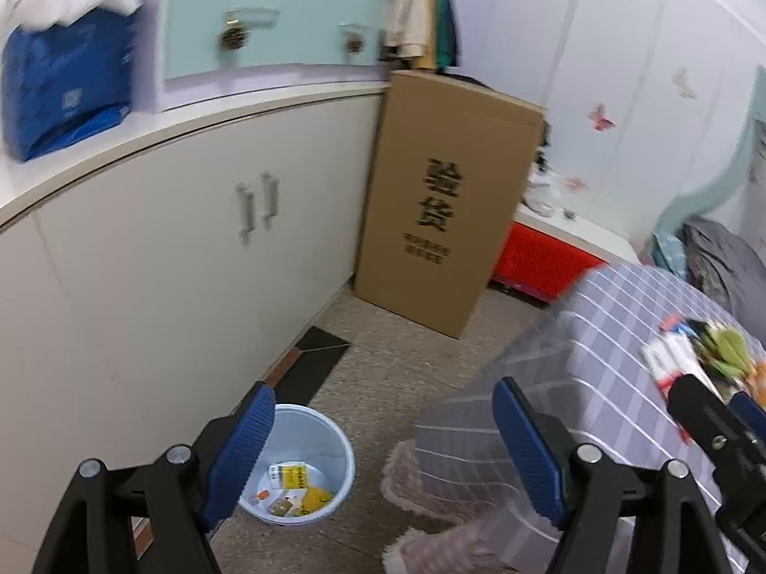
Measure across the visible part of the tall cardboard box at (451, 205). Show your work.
Actual size ≈ 45.1 cm
Edges: (368, 180), (511, 224)
Apparent size = √((511 - 368)² + (224 - 180)²) = 150 px
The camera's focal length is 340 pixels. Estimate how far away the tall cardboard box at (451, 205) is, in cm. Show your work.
Depth = focal length · actual size / apparent size = 340 · 45.1 / 150 = 102.2 cm
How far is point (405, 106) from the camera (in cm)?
83.7
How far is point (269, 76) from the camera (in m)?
0.58
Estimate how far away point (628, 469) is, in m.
0.06
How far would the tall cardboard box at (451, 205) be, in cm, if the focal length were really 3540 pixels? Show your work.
Depth = focal length · actual size / apparent size = 3540 · 45.1 / 150 = 1064.4 cm
